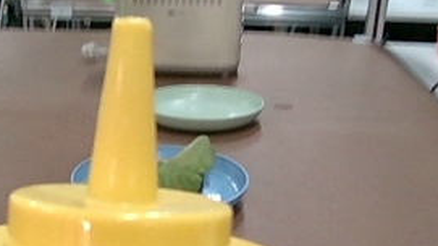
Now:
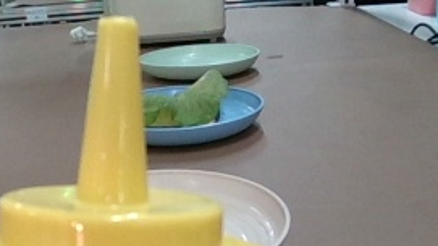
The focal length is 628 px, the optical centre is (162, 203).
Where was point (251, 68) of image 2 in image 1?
[254, 121]
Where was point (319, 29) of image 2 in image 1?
[337, 74]
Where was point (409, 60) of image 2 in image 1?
[421, 131]
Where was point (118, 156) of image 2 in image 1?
moved
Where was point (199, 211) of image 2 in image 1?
moved
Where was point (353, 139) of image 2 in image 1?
[335, 242]
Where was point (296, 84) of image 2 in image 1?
[294, 151]
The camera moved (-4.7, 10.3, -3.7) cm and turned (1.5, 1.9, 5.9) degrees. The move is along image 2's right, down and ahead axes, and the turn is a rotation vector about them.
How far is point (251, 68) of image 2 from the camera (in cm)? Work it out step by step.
In image 1: (254, 121)
Lens distortion: small
Without the rotation = (254, 121) rotated by (-1.5, -1.9, -5.9) degrees = (225, 130)
Shift in y = 130 - 68 = 62 px
Pixels from centre = 130 - 203 = -73 px
Depth = (focal length * move down - pixels from centre * move ahead) / shift = (628 * 10.3 - (-73) * (-3.7)) / 62 = (6468.4 - 270.1) / 62 = 6198.3 / 62 = 100.0 cm
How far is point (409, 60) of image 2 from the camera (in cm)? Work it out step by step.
In image 1: (421, 131)
Lens distortion: small
Without the rotation = (421, 131) rotated by (-1.5, -1.9, -5.9) degrees = (388, 124)
Shift in y = 124 - 60 = 64 px
Pixels from centre = 124 - 203 = -79 px
Depth = (focal length * move down - pixels from centre * move ahead) / shift = (628 * 10.3 - (-79) * (-3.7)) / 64 = (6468.4 - 292.3) / 64 = 6176.1 / 64 = 96.5 cm
